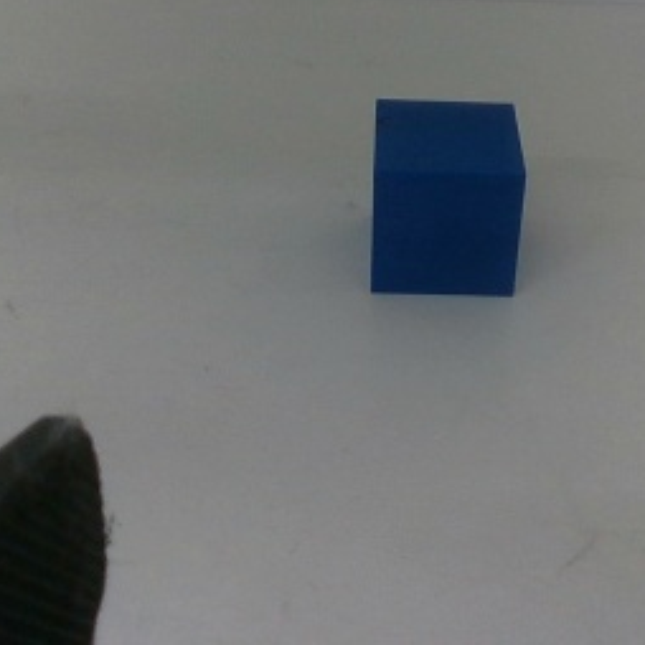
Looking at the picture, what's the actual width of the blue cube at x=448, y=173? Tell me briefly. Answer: Measured across, the blue cube at x=448, y=173 comes to 1.9 inches.
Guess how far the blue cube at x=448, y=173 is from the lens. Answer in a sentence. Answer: The photo places the blue cube at x=448, y=173 at a depth of 14.8 inches.
